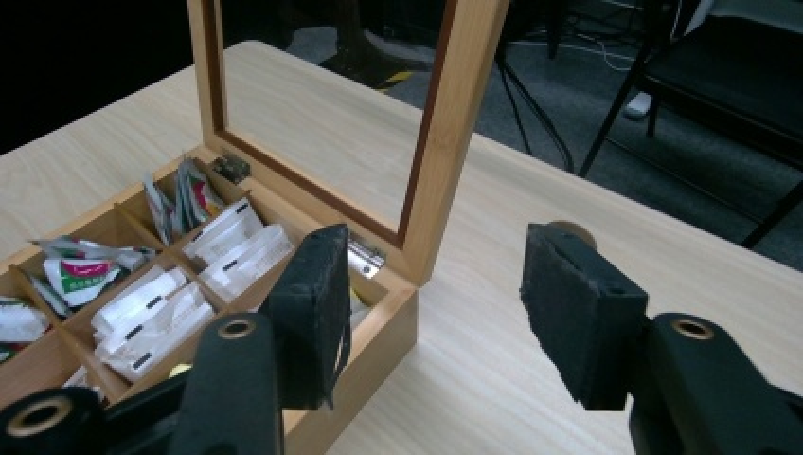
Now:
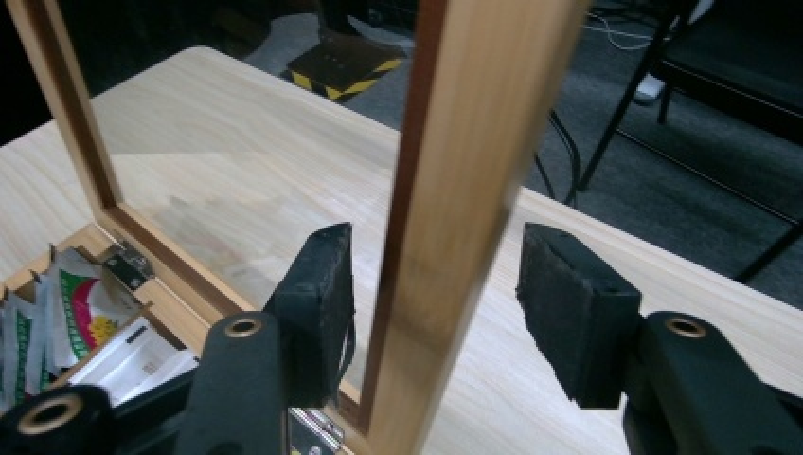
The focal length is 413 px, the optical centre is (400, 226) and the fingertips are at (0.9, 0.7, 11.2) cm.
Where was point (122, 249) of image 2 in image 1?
[224, 160]
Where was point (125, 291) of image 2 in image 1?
[230, 186]
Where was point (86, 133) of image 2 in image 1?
[216, 75]
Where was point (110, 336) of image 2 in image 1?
[221, 210]
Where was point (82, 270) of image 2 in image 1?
[196, 174]
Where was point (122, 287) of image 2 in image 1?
[227, 184]
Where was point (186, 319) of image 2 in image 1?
[277, 201]
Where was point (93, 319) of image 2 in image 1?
[207, 203]
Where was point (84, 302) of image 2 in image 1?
[199, 193]
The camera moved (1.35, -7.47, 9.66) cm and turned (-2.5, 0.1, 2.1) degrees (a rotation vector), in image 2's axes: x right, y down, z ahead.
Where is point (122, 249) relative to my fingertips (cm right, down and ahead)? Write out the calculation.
In image 1: (224, 160)
Lens distortion: small
Corrected for the turn = (224, 160) rotated by (2.5, -0.1, -2.1) degrees = (219, 148)
Parallax in y = 148 − 249 = -101 px
Pixels from centre = 148 − 226 = -78 px
Depth = (focal length × move down − pixels from centre × move ahead) / parallax = (413 × (-7.47) − (-78) × 9.66) / (-101) = (-3085.11 − (-753.48)) / (-101) = -2331.63 / (-101) = 23.1 cm
Right of the camera ≈ -15.7 cm
Down from the camera ≈ 1.3 cm
From the fingertips = (right, down, depth) − fingertips = (-15.7, 1.3, 23.1) − (0.9, 0.7, 11.2) = (-16.6, 0.6, 11.9) cm
Is that point where the fingertips would close? no
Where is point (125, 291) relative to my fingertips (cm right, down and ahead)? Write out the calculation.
In image 1: (230, 186)
Lens distortion: small
Corrected for the turn = (230, 186) rotated by (2.5, -0.1, -2.1) degrees = (227, 174)
Parallax in y = 174 − 291 = -117 px
Pixels from centre = 174 − 226 = -52 px
Depth = (focal length × move down − pixels from centre × move ahead) / parallax = (413 × (-7.47) − (-52) × 9.66) / (-117) = (-3085.11 − (-502.32)) / (-117) = -2582.79 / (-117) = 22.1 cm
Right of the camera ≈ -14.9 cm
Down from the camera ≈ 3.5 cm
From the fingertips = (right, down, depth) − fingertips = (-14.9, 3.5, 22.1) − (0.9, 0.7, 11.2) = (-15.8, 2.8, 10.9) cm
Is that point where the fingertips would close? no
